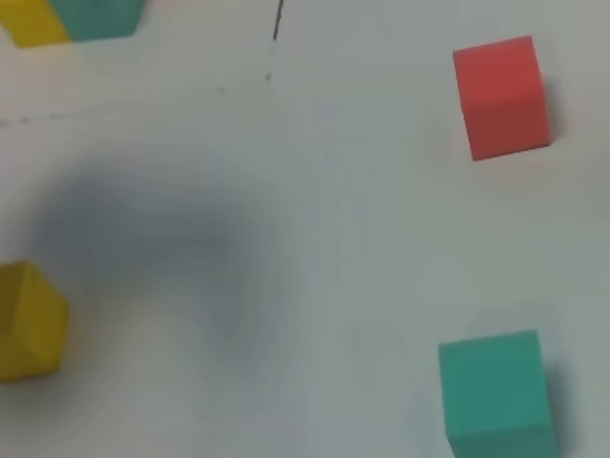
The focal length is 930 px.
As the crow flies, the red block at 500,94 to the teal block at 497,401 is 6.5 in.
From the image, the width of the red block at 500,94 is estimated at 1.6 in.
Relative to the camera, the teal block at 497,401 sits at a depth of 13.7 in.
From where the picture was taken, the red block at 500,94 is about 17.6 in away.
